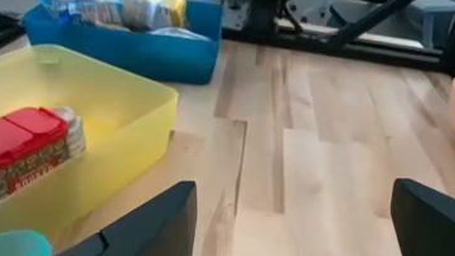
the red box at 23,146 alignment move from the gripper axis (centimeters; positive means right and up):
(-17, -5)
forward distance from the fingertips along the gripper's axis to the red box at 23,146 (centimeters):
15
